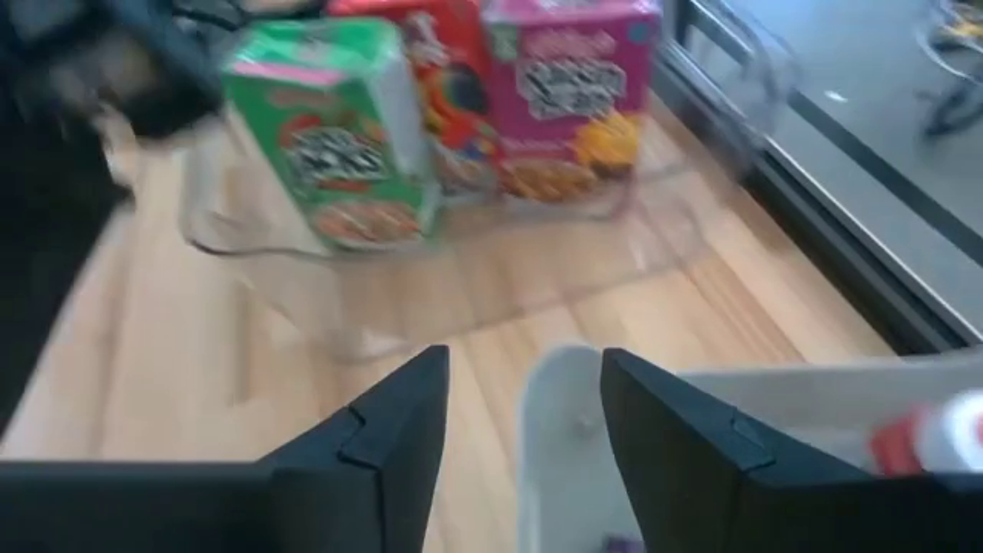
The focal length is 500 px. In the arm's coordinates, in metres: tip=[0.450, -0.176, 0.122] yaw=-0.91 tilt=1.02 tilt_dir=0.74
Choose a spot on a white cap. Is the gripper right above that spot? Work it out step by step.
White cap: at (949, 424)
Spot straight below the gripper: (551, 505)
Gap right in the picture ≈ 0.100 m
Gap up in the picture ≈ -0.005 m (as if seen from straight overhead; perspective puts the point's pixel above the landing spot)
Picture right, in the arm's axes = (cos(yaw), sin(yaw)) = (cos(-0.91), sin(-0.91)) = (0.614, -0.790)
Picture up, in the arm's axes = (-sin(yaw), cos(yaw)) = (0.790, 0.614)
Move = gap right · picture right + gap up · picture up = 0.100 · (0.614, -0.790) + (-0.005) · (0.790, 0.614) = (0.057, -0.082) m
New position = tip + move = (0.450, -0.176) + (0.057, -0.082) = (0.507, -0.258) m
Distance to move = √(0.057² + (-0.082)²) = 0.100 m
Lined up (within 0.02 m)? 0.100 ≥ 0.02, so no
